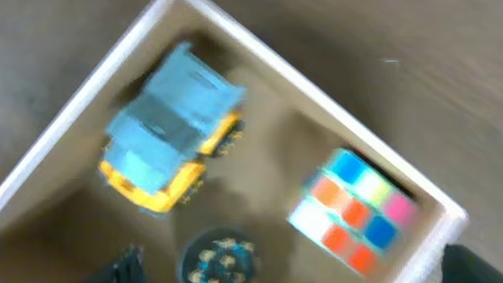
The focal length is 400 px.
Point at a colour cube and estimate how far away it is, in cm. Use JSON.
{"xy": [353, 212], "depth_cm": 23.9}
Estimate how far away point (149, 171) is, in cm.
22.3
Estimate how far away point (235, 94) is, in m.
0.235
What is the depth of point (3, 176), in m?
0.291
